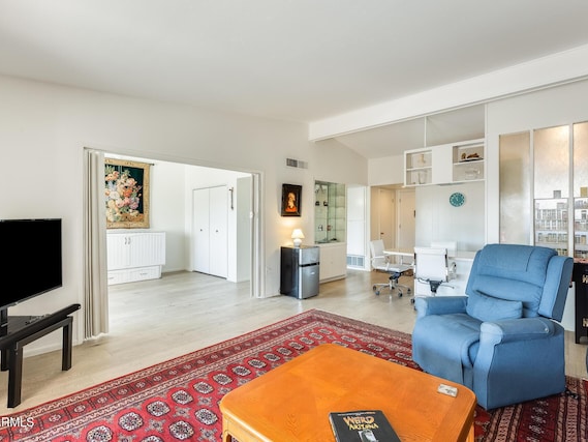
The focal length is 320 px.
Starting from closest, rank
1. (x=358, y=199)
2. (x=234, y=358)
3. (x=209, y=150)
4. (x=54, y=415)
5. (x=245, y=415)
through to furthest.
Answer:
(x=245, y=415) < (x=54, y=415) < (x=234, y=358) < (x=209, y=150) < (x=358, y=199)

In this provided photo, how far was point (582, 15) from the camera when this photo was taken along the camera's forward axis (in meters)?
2.53

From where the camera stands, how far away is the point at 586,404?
7.21ft

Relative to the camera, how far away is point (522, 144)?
3.86 metres

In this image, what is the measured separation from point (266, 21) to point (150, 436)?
2921 mm

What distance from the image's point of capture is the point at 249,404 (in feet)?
5.08

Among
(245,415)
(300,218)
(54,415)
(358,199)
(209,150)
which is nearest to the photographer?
(245,415)

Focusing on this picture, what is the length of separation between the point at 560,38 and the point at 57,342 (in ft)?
18.3

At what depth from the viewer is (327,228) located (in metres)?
6.59

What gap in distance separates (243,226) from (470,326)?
4.64m

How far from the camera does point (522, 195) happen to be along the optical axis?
3.90 m

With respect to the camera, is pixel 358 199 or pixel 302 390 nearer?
pixel 302 390

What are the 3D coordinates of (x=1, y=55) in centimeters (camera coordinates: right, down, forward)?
(-239, -135, 261)

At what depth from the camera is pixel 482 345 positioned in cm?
216

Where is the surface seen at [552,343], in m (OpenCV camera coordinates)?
(1.80, 0.85, 2.25)

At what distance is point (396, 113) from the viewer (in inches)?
176

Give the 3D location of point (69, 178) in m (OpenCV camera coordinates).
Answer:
(-2.30, -0.43, 3.27)

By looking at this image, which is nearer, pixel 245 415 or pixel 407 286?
pixel 245 415

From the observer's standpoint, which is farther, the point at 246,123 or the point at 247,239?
the point at 247,239

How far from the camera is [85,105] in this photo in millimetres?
3355

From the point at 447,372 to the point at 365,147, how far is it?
5.30 metres

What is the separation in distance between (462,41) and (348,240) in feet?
18.0

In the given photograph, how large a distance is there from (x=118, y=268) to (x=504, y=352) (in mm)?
6136
